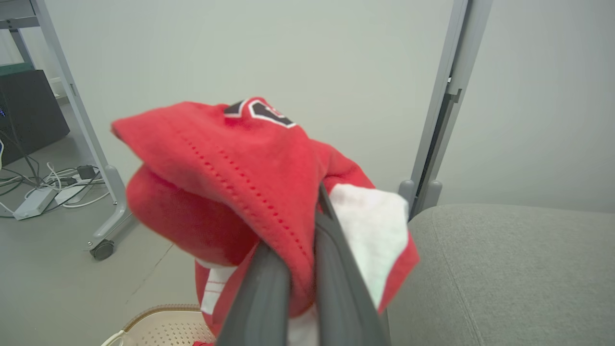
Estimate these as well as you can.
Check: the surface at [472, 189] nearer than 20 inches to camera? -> No
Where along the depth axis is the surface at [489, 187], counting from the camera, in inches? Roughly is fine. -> Approximately 26 inches.
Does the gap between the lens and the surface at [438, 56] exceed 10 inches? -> Yes
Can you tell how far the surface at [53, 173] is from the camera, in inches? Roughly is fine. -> It's 42 inches away.
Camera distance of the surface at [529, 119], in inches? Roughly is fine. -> Roughly 22 inches from the viewpoint.
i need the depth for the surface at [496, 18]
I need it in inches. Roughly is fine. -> 18 inches from the camera.
